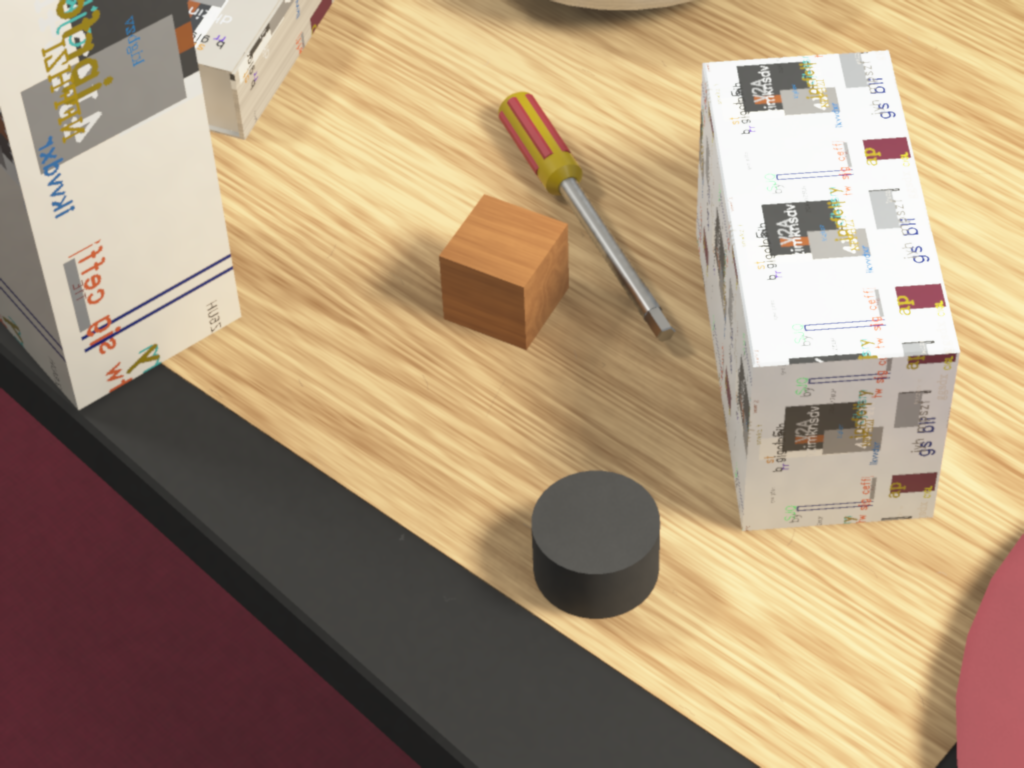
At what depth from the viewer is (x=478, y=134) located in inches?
35.72

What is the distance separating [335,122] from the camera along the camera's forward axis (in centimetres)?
91.3

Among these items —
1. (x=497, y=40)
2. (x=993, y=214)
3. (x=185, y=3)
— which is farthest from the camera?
(x=497, y=40)

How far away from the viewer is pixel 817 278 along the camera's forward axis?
2.456 feet

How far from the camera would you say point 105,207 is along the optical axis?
0.777 m

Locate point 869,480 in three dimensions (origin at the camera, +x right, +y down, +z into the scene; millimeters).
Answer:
(110, 30, 774)

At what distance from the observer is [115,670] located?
1.884m

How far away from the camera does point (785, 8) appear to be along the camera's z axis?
3.101ft

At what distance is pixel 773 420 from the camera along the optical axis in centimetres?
74.8

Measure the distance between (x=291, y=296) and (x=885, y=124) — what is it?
0.211m

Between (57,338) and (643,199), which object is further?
(643,199)

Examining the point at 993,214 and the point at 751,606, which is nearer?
the point at 751,606

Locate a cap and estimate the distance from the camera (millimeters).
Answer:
(596,544), 759 millimeters

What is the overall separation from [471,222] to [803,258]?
0.131 metres

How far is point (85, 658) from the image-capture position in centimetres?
189.2

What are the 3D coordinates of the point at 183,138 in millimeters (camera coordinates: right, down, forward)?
(-102, -76, 781)

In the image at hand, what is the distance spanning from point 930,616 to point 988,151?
203mm

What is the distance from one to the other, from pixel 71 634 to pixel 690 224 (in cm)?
113.0

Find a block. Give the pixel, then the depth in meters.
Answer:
[504,271], 0.821 meters
